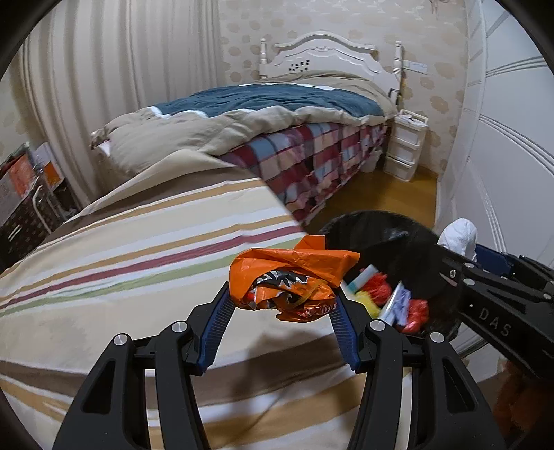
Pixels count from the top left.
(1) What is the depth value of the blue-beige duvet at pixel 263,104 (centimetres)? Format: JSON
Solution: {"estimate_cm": 51.4}
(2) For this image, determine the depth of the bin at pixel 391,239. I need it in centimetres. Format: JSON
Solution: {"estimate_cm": 36.1}
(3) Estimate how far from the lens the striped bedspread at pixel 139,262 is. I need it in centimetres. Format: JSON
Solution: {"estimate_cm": 19.8}
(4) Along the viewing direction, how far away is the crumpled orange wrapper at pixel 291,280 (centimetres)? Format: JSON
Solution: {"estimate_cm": 9.1}
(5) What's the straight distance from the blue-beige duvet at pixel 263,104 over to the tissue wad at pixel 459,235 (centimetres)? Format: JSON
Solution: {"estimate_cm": 56.5}
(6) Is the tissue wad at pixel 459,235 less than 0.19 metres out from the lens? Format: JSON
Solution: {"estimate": true}
